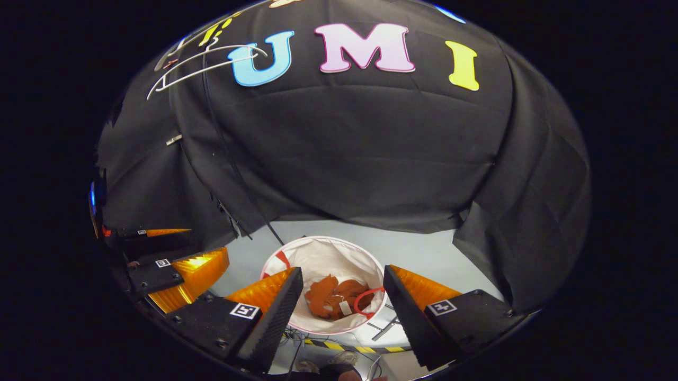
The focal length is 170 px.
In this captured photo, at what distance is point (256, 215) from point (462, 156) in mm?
1293

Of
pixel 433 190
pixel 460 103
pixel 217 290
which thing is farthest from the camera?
pixel 217 290

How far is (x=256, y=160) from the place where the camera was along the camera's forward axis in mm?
750

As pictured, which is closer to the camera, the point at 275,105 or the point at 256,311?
the point at 256,311

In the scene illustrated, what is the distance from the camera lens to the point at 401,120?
574 millimetres

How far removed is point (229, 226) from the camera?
1.12 meters

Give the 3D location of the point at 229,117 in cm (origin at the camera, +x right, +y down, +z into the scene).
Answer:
(-49.9, -39.6, 56.7)

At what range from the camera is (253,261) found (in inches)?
51.20

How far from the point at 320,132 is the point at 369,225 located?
75.8 centimetres

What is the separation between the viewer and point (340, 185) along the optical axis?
853 millimetres

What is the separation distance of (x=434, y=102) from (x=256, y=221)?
4.327 feet

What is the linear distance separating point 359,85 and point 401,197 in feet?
2.17

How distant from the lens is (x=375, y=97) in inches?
20.28

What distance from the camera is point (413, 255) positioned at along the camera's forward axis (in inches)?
42.43

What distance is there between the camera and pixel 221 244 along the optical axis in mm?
1215

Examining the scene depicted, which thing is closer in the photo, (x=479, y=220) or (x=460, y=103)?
(x=460, y=103)

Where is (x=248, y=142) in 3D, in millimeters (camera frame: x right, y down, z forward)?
(-427, -275, 673)

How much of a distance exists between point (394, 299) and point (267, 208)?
1.03 m

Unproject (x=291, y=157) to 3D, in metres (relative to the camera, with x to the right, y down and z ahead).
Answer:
(-0.223, -0.191, 0.741)

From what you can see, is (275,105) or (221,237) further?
(221,237)

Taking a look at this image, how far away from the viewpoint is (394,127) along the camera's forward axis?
1.971ft

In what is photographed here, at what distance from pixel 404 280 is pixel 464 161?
84.5cm

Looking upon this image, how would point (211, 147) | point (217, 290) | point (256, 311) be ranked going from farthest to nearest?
1. point (217, 290)
2. point (211, 147)
3. point (256, 311)
